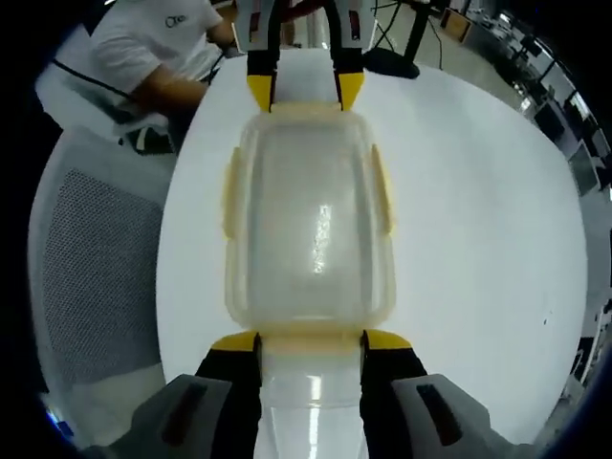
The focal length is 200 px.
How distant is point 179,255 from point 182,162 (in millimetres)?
118

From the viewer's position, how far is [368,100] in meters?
0.22

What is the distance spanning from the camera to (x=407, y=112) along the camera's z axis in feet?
0.70

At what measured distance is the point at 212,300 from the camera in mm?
172

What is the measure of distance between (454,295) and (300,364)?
16.7 centimetres

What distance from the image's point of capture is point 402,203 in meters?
0.19

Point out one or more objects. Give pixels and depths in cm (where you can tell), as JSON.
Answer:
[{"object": "white shirt", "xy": [153, 48]}, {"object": "grey mesh office chair", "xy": [91, 277]}, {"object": "round white table", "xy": [478, 220], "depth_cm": 18.1}, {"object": "clear plastic food container", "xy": [311, 229]}]

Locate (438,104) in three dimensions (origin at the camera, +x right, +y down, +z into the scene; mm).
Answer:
(203, -206, 219)

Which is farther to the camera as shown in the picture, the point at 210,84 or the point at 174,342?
the point at 210,84

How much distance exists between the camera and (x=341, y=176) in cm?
16.6

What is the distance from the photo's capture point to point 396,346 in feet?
0.27

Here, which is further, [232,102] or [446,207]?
[232,102]

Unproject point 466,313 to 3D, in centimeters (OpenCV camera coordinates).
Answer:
(17.2, 8.5, 16.0)

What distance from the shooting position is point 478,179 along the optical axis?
0.19m

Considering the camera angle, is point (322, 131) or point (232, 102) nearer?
point (322, 131)

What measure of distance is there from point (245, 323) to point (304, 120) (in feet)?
0.67

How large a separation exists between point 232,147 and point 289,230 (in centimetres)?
13.1

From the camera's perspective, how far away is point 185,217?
0.622 feet
